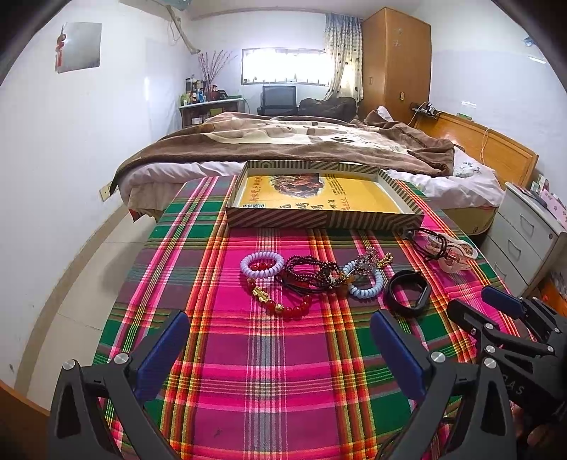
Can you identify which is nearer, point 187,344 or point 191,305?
point 187,344

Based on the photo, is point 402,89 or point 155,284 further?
point 402,89

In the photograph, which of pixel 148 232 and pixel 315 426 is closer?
pixel 315 426

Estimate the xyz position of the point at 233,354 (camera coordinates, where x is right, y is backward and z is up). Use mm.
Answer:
(-42, -175, -96)

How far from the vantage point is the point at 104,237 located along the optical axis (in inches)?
44.24

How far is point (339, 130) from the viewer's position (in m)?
1.42

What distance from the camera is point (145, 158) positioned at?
2.118 feet

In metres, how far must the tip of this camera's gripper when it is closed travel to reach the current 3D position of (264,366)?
0.08

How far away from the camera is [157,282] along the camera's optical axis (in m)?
0.24

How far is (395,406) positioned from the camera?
12.9cm

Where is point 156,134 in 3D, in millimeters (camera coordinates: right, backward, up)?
(-1196, -1644, 1092)

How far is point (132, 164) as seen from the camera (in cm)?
64.3

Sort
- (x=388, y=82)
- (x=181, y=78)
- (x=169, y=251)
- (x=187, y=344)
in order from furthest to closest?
(x=181, y=78)
(x=388, y=82)
(x=169, y=251)
(x=187, y=344)

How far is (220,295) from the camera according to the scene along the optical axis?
0.23 meters

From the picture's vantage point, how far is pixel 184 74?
6.048 feet

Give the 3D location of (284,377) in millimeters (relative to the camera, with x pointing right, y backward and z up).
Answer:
(3, -160, -109)

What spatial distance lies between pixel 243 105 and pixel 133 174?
7.149 feet

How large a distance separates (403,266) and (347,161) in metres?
0.62

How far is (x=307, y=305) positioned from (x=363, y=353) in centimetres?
7.5

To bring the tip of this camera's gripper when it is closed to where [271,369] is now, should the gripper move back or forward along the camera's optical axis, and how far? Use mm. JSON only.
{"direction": "forward", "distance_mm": 35}

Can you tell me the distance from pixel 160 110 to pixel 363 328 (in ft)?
7.85

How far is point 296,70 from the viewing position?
2.12 metres

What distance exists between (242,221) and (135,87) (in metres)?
1.90

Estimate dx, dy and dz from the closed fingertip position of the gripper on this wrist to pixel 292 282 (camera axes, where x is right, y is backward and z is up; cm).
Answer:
(1.3, -10.5, -0.4)

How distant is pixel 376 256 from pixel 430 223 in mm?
187

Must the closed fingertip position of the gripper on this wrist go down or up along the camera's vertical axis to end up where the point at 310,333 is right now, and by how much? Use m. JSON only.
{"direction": "down", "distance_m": 0.047}

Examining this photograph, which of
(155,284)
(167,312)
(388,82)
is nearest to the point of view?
(167,312)
